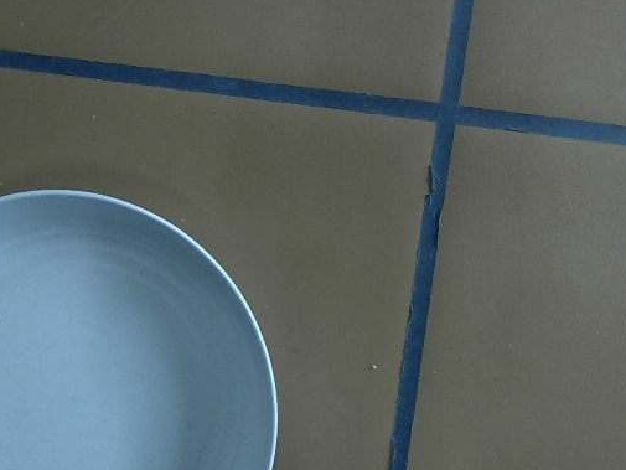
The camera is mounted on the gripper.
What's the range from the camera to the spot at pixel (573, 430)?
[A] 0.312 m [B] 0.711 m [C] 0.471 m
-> [A] 0.312 m
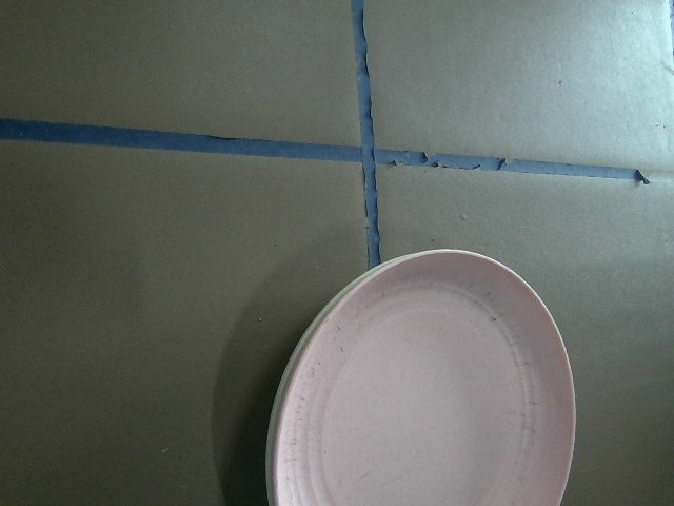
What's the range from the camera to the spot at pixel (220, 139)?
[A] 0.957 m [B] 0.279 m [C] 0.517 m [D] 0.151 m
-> [B] 0.279 m
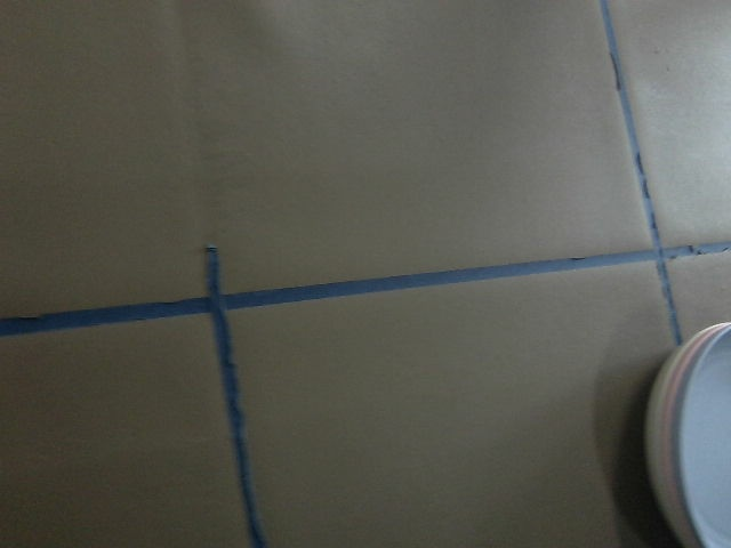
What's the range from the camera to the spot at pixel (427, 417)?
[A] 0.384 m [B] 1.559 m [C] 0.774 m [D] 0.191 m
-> [A] 0.384 m
